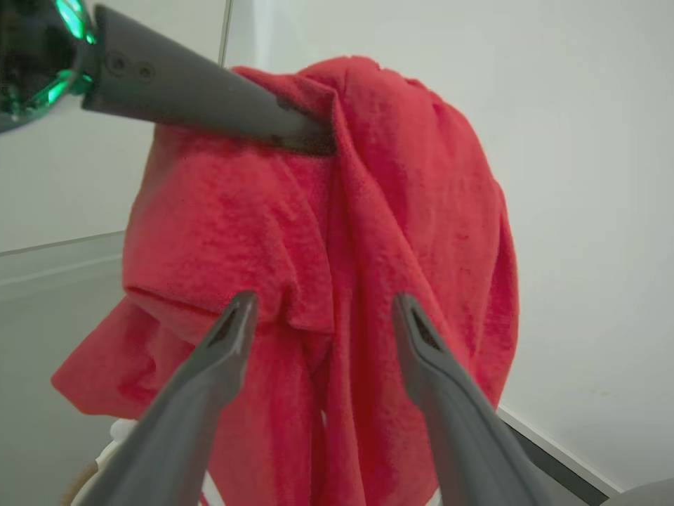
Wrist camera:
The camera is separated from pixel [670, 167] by 48.0 cm.
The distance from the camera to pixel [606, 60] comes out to 50.4 cm.
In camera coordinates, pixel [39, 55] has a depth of 12.9 cm.
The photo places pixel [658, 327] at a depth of 51.9 cm.
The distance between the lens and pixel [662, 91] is 47.2 cm.
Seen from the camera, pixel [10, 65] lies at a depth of 12.6 cm.
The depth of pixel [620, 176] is 51.8 cm.
